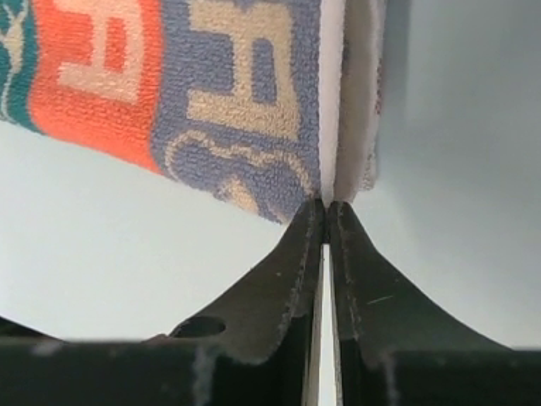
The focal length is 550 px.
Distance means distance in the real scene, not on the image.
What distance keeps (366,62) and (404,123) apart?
0.021m

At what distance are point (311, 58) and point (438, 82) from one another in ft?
0.112

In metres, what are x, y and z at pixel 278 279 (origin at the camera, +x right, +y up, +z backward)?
(0.002, -0.014, -0.099)

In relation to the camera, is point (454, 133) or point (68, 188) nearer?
point (454, 133)

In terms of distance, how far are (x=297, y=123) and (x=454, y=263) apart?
6.1 cm

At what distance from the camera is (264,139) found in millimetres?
163

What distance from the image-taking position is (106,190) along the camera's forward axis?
0.246 m

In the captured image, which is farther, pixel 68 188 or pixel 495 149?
pixel 68 188

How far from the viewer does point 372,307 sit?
0.271 ft

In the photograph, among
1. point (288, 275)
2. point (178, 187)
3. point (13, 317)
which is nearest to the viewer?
point (288, 275)

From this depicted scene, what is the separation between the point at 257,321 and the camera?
0.265ft

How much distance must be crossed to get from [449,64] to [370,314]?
83 mm

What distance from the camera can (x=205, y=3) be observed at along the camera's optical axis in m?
0.162

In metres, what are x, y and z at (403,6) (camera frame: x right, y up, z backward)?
(0.034, 0.050, -0.139)

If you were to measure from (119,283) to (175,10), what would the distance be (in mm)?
145

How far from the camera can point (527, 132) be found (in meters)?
0.131

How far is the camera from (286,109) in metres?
0.156

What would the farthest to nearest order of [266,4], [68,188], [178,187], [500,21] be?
1. [68,188]
2. [178,187]
3. [266,4]
4. [500,21]

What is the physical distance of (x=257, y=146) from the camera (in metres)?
0.165

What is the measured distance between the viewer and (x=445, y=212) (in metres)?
0.153

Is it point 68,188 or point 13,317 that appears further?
point 13,317

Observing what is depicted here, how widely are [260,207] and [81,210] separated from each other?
0.124 meters

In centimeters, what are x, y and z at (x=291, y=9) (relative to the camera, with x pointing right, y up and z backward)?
(0.6, 5.1, -14.7)
